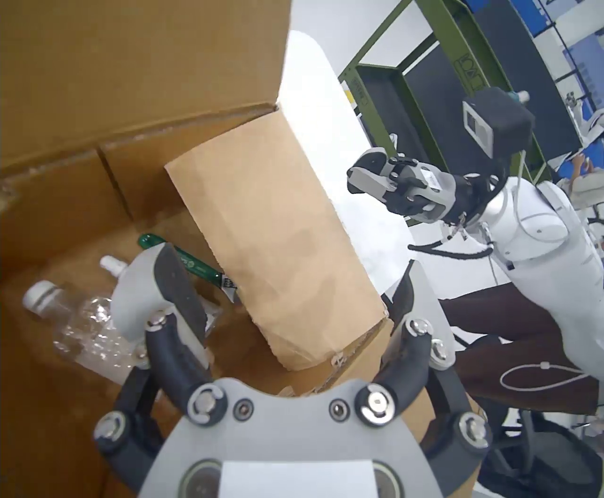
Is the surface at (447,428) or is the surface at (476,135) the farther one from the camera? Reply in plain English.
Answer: Of the surface at (447,428) and the surface at (476,135), the one farther from the camera is the surface at (476,135).
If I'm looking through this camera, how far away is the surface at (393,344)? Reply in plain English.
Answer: The camera's distance to the surface at (393,344) comes out to 3.3 inches.
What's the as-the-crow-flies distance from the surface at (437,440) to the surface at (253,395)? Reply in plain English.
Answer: The distance from the surface at (437,440) to the surface at (253,395) is 2.3 inches.
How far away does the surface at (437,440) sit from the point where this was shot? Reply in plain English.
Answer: The camera's distance to the surface at (437,440) comes out to 2.5 inches.
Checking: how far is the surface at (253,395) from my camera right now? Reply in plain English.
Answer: Along the camera's viewing axis, the surface at (253,395) is 2.4 inches out.
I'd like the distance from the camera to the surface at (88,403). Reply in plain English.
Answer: The camera sees the surface at (88,403) at a depth of 8.4 inches.
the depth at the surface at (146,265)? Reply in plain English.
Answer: The surface at (146,265) appears at a camera distance of 3.6 inches.
